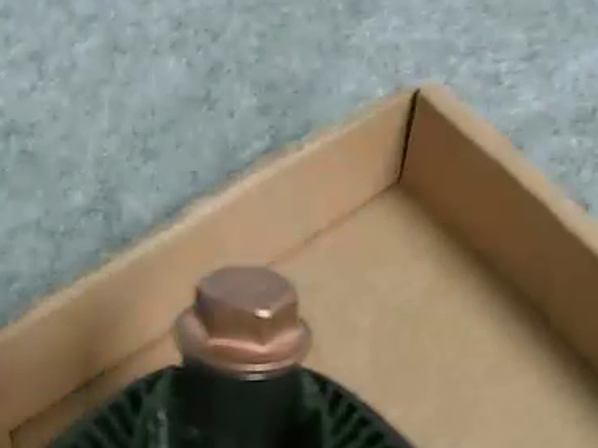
What's the as-the-crow-flies distance from the bolt seen at (245, 319) to point (316, 160)?
A. 5.6cm B. 16.1cm C. 9.5cm
C
How far is point (279, 348) from me, looking through this camera?
A. 6.6cm B. 16.8cm C. 10.5cm
C
What distance is the bolt seen at (245, 319) from the camera at?
A. 2.0cm B. 5.9cm C. 10.3cm D. 3.4cm
C
Range to point (511, 87)?
A. 35.5cm B. 24.0cm
B
